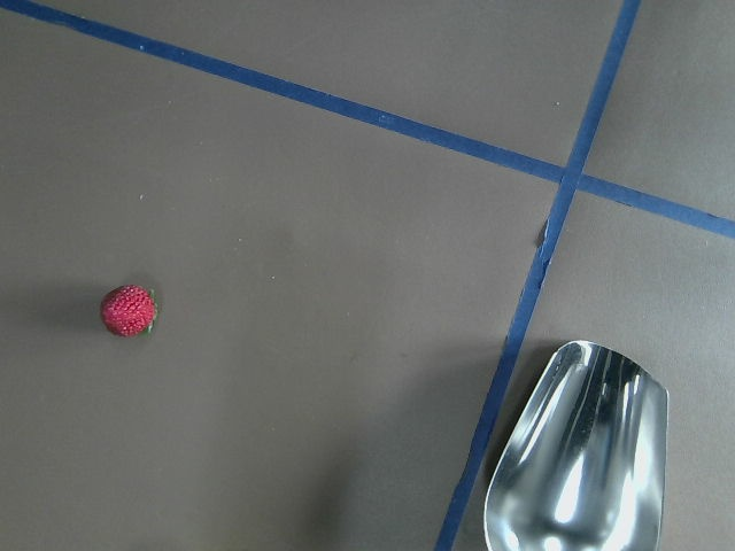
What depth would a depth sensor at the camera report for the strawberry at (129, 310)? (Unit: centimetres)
around 32.2 centimeters

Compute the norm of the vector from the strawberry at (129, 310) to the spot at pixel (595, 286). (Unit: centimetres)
around 28.5 centimeters

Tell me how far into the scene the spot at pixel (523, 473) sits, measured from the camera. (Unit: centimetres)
around 30.9 centimeters

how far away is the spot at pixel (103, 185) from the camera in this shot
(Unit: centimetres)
around 34.7 centimeters

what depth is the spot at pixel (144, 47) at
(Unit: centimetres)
around 34.4 centimeters

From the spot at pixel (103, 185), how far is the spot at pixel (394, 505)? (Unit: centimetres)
around 27.9 centimeters

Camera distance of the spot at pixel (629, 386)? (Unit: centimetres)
around 31.2 centimeters

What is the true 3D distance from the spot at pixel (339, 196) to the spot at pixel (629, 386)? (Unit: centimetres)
around 20.9 centimeters

